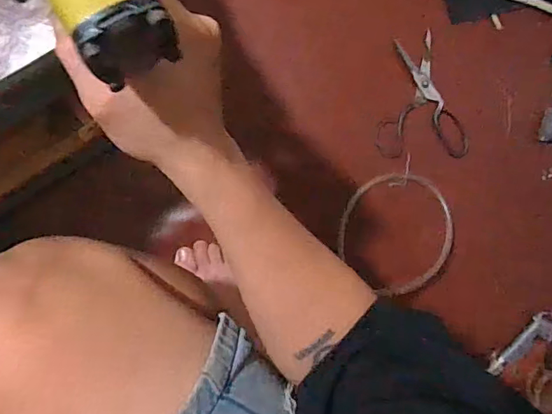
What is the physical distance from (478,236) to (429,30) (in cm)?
31.6

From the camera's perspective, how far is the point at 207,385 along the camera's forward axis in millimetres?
338

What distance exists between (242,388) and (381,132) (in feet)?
1.419

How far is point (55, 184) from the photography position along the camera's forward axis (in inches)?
23.94

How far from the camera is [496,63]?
0.686m

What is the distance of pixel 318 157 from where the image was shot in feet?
2.239

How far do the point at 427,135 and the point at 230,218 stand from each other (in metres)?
0.453

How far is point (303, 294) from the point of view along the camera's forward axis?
34.4 centimetres

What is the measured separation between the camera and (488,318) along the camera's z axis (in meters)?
0.728

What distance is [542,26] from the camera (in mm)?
683

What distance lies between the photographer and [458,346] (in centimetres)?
70.1

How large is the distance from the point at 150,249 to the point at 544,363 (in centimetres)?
57.9

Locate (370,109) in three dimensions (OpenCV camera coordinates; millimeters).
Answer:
(137, -143, 674)

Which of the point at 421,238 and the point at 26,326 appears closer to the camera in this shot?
the point at 26,326

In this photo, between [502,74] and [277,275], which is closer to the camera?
[277,275]

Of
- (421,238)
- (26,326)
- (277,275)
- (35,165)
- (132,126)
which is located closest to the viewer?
(132,126)

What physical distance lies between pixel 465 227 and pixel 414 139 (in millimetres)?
156

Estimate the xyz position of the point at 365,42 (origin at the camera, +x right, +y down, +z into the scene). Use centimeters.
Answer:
(12.9, -23.9, 66.7)

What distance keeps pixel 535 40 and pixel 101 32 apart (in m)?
0.701

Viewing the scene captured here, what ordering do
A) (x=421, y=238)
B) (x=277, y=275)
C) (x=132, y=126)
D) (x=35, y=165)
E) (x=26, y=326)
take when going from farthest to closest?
(x=421, y=238)
(x=35, y=165)
(x=277, y=275)
(x=26, y=326)
(x=132, y=126)

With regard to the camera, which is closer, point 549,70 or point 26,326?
point 26,326

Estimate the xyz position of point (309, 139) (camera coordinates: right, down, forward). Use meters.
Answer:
(0.048, -0.099, 0.681)

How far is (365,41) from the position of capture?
0.667 meters
